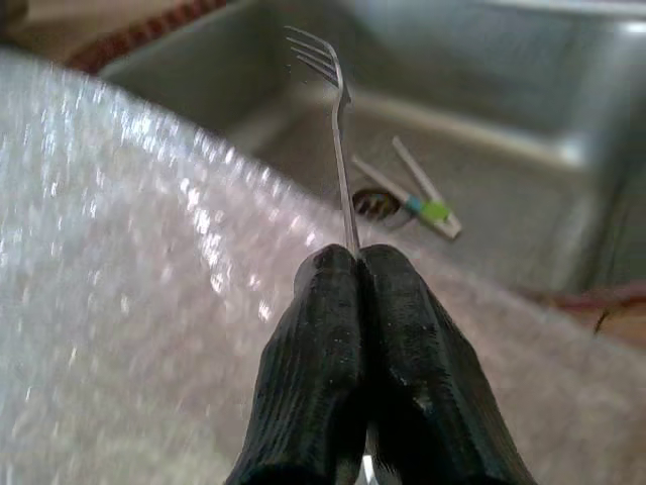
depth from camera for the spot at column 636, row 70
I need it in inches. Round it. 12in
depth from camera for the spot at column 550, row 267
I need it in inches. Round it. 13in
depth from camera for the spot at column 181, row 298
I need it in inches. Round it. 5in
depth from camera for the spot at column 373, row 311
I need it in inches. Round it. 3in
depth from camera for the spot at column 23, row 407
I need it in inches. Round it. 4in
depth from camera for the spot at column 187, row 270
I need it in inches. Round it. 5in
